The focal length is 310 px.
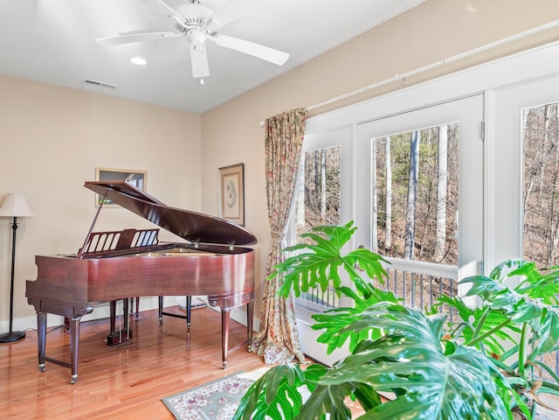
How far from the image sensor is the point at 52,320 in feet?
12.0

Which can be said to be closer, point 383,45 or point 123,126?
point 383,45

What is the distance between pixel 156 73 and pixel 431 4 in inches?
104

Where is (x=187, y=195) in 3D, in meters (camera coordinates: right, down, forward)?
(-1.40, -0.22, 4.74)

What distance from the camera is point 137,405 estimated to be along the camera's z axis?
2.21 m

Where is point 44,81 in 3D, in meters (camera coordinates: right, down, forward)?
(-2.70, -1.47, 3.60)

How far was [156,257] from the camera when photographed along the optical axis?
105 inches

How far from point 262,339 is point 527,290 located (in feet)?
8.45

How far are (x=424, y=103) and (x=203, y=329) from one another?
127 inches

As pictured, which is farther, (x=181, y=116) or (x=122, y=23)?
(x=181, y=116)

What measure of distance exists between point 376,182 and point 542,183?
3.39ft

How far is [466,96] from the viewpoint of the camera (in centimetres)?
194

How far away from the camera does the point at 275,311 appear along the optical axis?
9.86ft

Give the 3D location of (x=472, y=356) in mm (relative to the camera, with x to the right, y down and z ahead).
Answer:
(367, 278, 592)

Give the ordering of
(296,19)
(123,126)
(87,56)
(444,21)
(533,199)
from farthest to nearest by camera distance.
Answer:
(123,126), (87,56), (296,19), (444,21), (533,199)

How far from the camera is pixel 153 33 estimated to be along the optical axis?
2.02 metres

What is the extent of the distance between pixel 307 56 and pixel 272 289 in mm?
2253

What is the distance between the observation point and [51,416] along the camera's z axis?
2.08m

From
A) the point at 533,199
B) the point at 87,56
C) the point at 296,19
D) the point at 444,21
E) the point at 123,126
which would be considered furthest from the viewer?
the point at 123,126

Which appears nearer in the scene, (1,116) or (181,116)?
(1,116)

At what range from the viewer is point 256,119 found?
3674 mm

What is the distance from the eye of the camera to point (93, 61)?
3074 mm

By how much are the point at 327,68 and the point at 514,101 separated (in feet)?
5.02
